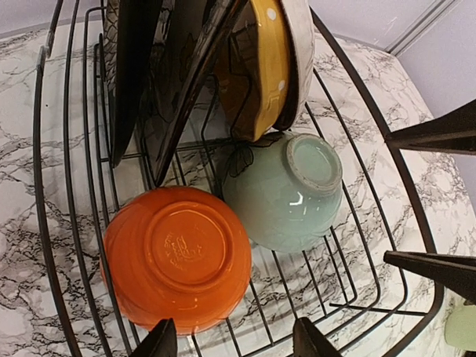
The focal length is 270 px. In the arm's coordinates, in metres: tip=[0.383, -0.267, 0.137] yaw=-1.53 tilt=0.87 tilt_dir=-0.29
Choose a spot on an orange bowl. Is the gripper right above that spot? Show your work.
Orange bowl: at (176, 255)
Going straight down, the gripper lands at: (196, 319)
Offset right in the picture ~ -0.015 m
Offset up in the picture ~ 0.039 m
Picture right, in the arm's axes = (cos(yaw), sin(yaw)) = (cos(-1.53), sin(-1.53)) = (0.041, -0.999)
Picture up, in the arm's axes = (-sin(yaw), cos(yaw)) = (0.999, 0.041)
Move = offset right * picture right + offset up * picture up = -0.015 * (0.041, -0.999) + 0.039 * (0.999, 0.041) = (0.038, 0.017) m
Goal = tip + move = (0.383, -0.267) + (0.038, 0.017) = (0.421, -0.250) m
Length of the move = sqrt(0.038**2 + 0.017**2) = 0.042 m
Lined up (within 0.02 m)? 0.042 >= 0.02, so no
